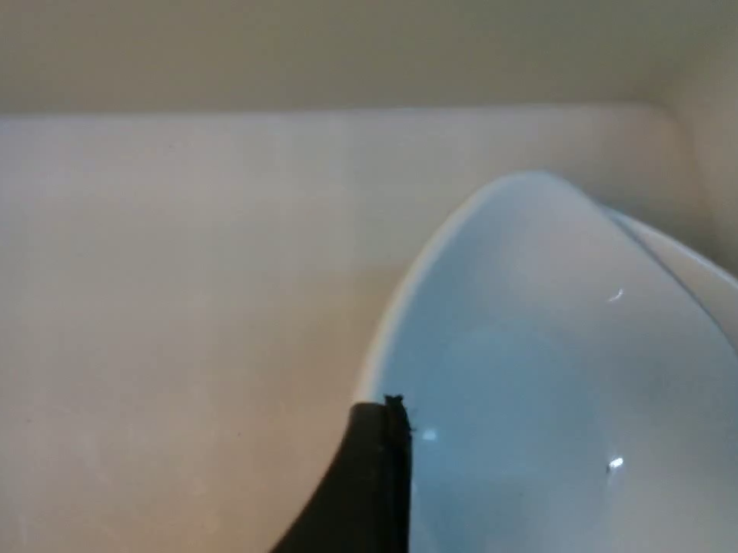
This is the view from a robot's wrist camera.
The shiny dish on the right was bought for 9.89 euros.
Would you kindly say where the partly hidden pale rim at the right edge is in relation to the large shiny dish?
The partly hidden rim is behind or under the large shiny dish.
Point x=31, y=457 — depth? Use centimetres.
20.7
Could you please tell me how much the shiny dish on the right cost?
The shiny dish cost 9.89 euros.
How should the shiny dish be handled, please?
Grip the rim gently; avoid knocking it.
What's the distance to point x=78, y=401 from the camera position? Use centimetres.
21.4
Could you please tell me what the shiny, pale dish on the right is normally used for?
It is normally used for holding or serving food.
